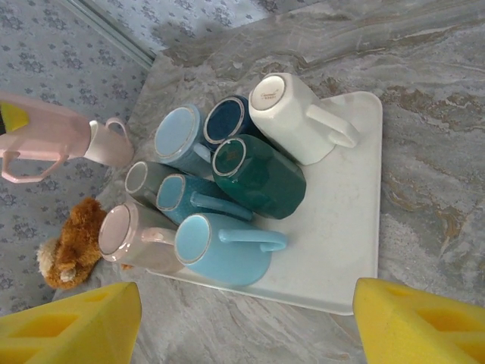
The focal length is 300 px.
**Question:** For the tray seen at <332, 229> to end up at the mug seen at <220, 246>, does it shift right or left?
(A) left
(B) right
**Answer:** A

**Question:** Is the mug narrow enough to fit between fingers that open to 4 cm?
(A) Yes
(B) No
**Answer:** B

